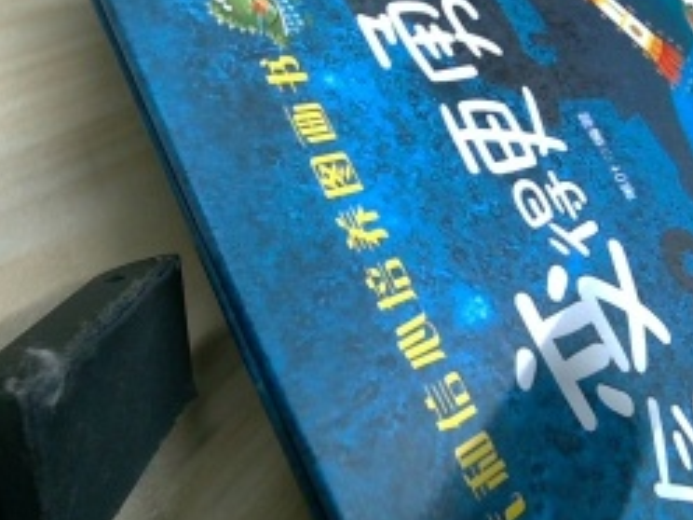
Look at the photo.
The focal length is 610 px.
Point (99, 412) has a depth from the camera of 2.7 inches.
From where the picture was taken, point (15, 12) is about 5.1 inches away.
As the crow flies, point (375, 266) to the top picture book near (468, 227) is 0.8 inches.
From where the picture was taken, the top picture book near (468, 227) is about 3.7 inches away.
Point (132, 171) lies at roughly 5.0 inches from the camera.
The estimated depth of point (375, 266) from the camera is 3.3 inches.
